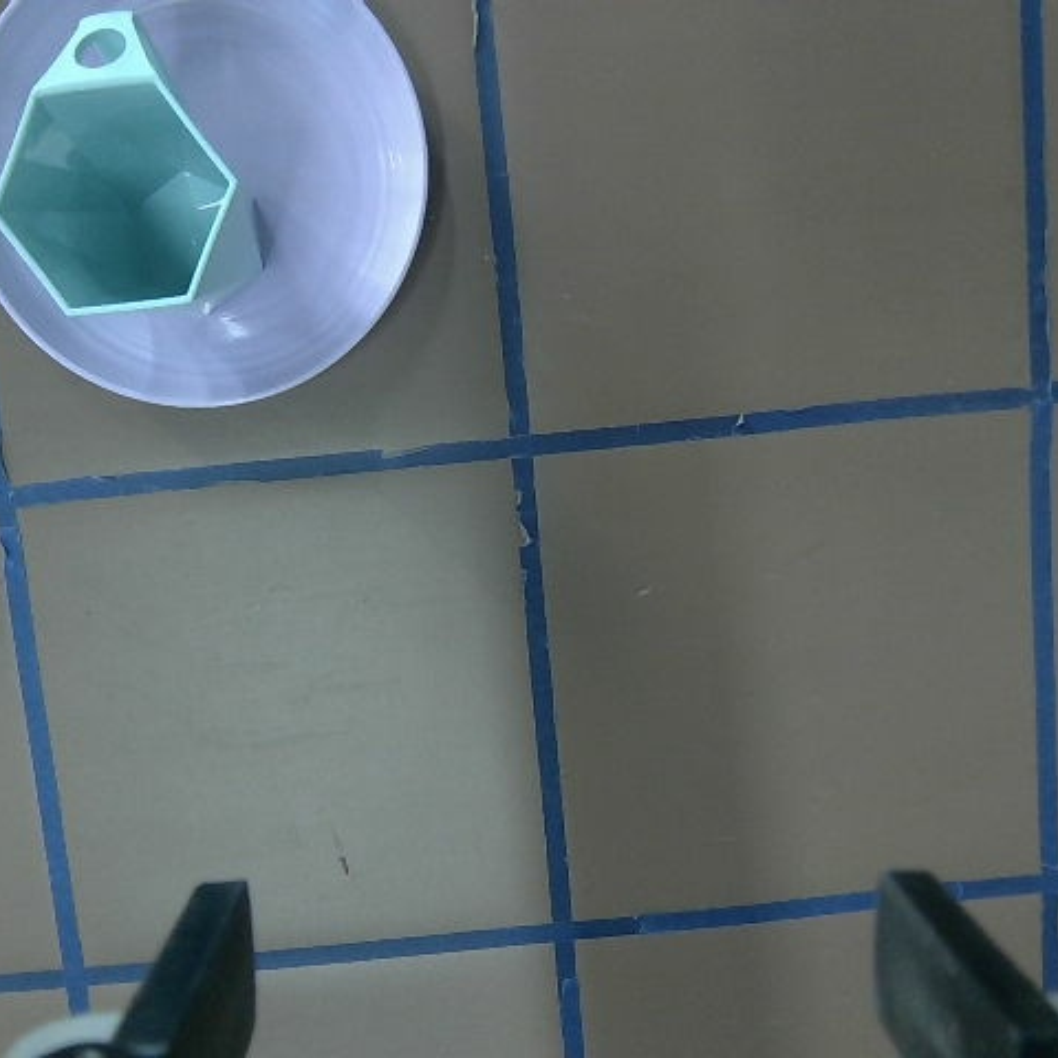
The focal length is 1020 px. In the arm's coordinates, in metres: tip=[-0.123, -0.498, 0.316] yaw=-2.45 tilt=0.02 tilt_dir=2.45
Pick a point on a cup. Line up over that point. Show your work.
Cup: at (109, 188)
Going straight down, the gripper lands at: (502, 571)
Error right in the image: about -0.165 m
Error up in the image: about 0.171 m
Image right, in the arm's axes = (cos(yaw), sin(yaw)) = (cos(-2.45), sin(-2.45)) = (-0.770, -0.638)
Image up, in the arm's axes = (-sin(yaw), cos(yaw)) = (0.638, -0.770)
Move = error right * image right + error up * image up = -0.165 * (-0.770, -0.638) + 0.171 * (0.638, -0.770) = (0.236, -0.026) m
Goal = tip + move = (-0.123, -0.498) + (0.236, -0.026) = (0.113, -0.524) m
Distance to move = sqrt(0.236^2 + (-0.026)^2) = 0.237 m
Lined up already (within 0.02 m)? 0.237 >= 0.02, so no
